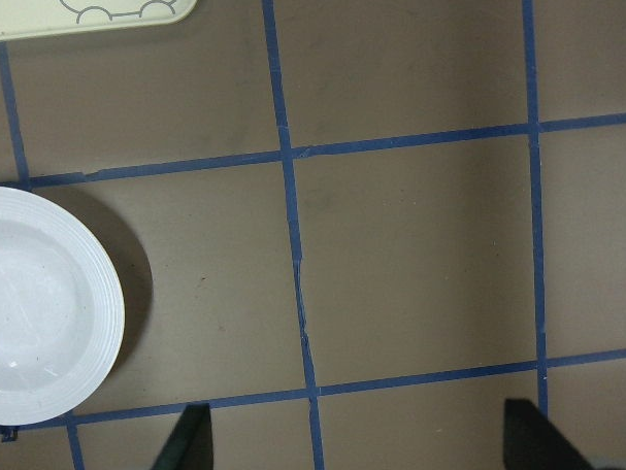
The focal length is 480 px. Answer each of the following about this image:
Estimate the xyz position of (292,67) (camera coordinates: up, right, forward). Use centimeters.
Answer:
(15.5, -1.9, 44.4)

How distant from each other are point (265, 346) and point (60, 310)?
0.657 ft

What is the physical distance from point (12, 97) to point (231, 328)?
11.55 inches

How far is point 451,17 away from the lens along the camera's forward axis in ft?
1.449

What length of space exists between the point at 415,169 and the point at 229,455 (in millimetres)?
344

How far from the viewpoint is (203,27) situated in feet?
1.433

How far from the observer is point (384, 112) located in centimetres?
45.2

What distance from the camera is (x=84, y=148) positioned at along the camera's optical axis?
17.64 inches

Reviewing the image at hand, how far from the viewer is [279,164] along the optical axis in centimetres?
45.5

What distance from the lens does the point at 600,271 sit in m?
0.478

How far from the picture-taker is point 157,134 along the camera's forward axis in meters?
0.448

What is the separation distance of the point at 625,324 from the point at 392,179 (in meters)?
0.285

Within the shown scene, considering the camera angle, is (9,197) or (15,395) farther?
(15,395)

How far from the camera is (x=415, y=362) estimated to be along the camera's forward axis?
0.485 m

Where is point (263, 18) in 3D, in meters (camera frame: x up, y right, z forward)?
(0.197, -0.045, 0.437)

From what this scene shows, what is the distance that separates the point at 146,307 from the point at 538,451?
413mm

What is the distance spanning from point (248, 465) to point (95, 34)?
44.2 centimetres

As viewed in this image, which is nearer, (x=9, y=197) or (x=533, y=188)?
(x=9, y=197)

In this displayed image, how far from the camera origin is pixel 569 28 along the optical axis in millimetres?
446

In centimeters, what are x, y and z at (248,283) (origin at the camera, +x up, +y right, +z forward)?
(-4.8, -6.3, 46.9)
